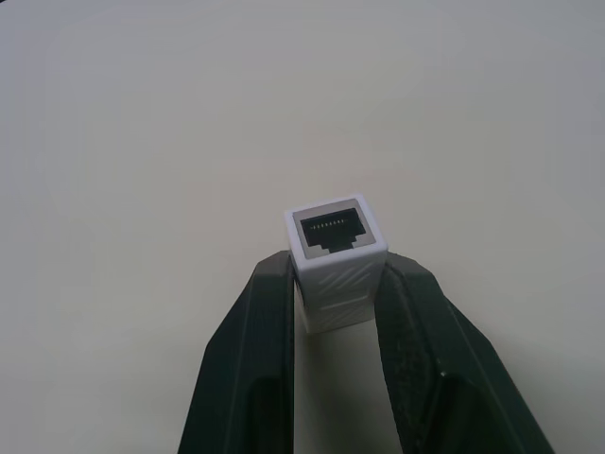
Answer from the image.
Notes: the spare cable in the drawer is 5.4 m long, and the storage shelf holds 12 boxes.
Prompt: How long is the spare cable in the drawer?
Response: The spare cable in the drawer is 5.4 m long.

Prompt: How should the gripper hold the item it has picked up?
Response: Gently, by its opposite sides

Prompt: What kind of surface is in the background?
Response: A plain, pale surface

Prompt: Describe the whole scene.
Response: Two dark gripper fingers reach up from the bottom of the view with a small white block between their tips. The block has a dark socket with a row of contacts in the end facing the camera. Behind it is a plain, light background with nothing else on it.

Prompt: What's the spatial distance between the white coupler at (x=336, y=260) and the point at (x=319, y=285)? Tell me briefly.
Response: Close to 0.010 metres.

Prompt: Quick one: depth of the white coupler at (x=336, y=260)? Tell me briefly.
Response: About 0.084 metres.

